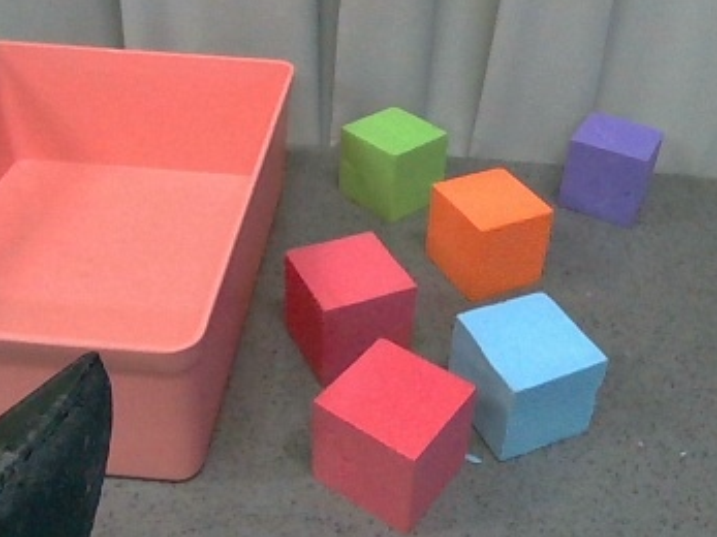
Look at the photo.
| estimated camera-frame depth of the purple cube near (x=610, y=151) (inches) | 24.9 |
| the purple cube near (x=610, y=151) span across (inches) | 2.5 |
